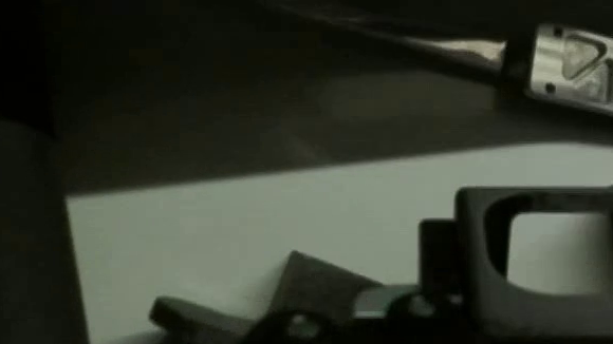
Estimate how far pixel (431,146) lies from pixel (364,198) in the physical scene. 2.4cm
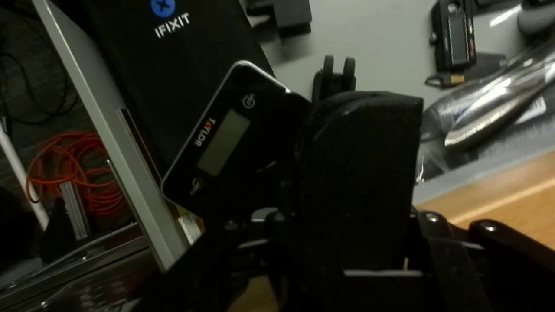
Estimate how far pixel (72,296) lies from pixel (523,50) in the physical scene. 55.2cm
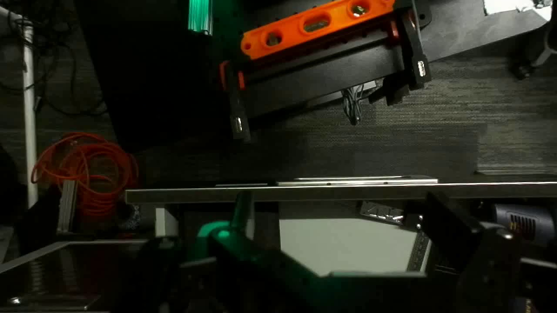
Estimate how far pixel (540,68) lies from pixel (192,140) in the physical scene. 136.5cm
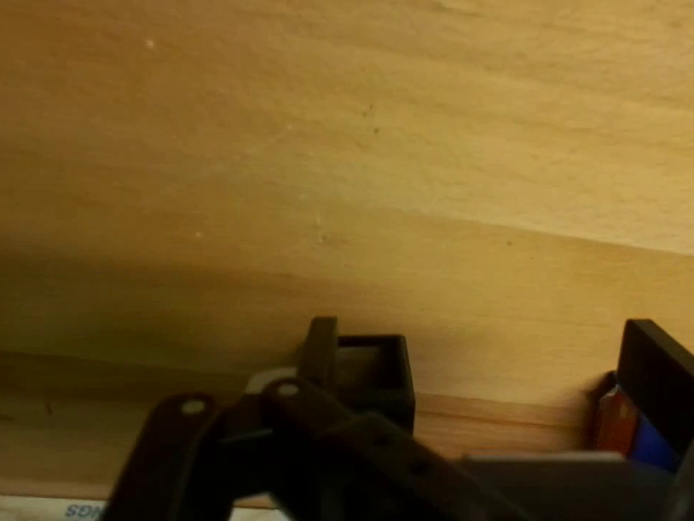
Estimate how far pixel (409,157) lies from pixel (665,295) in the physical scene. 14.0cm
